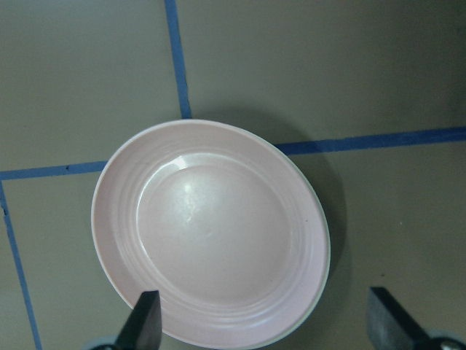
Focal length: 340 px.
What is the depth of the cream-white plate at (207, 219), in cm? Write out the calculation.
Real size ≈ 20.5 cm
Edges: (111, 156), (311, 310)
Size in the image = sqrt((311 - 111)^2 + (310 - 156)^2) = 252 px
Distance = focal length * real size / size in the image = 340 * 20.5 / 252 = 27.7 cm
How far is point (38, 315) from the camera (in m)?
0.403
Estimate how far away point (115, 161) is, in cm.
28.4
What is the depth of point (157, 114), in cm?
30.7
